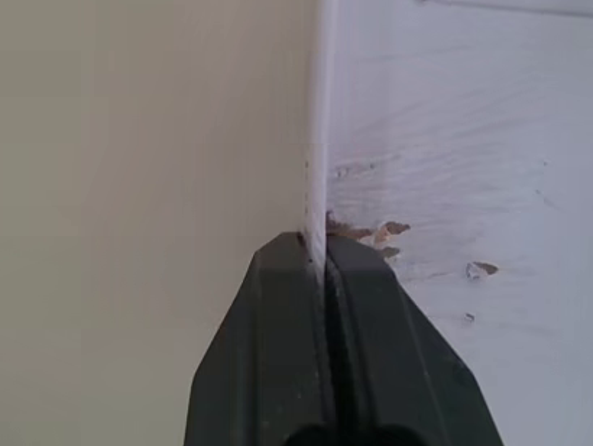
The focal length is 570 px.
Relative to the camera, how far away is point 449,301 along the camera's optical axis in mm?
114

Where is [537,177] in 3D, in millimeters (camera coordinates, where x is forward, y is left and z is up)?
(115, -47, 9)

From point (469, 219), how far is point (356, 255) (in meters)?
0.040

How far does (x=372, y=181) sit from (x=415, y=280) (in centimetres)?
2.1

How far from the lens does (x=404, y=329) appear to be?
0.069 m

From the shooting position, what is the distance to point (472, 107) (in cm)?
11.3

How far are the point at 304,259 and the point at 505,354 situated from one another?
2.22 inches

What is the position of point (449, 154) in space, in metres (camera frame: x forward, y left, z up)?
(0.112, -0.029, 0.013)

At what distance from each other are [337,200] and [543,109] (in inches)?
1.80

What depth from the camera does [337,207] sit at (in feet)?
0.355

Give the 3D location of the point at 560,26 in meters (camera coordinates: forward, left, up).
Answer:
(0.116, -0.053, 0.039)

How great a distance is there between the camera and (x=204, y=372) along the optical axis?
0.066 meters

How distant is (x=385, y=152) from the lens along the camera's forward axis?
4.30 inches

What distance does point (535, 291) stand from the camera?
0.115 meters

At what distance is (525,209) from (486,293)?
1.8 centimetres

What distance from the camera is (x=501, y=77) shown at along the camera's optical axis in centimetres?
11.4

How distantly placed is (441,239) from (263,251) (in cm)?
4.4

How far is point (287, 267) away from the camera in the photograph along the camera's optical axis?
7.8 cm
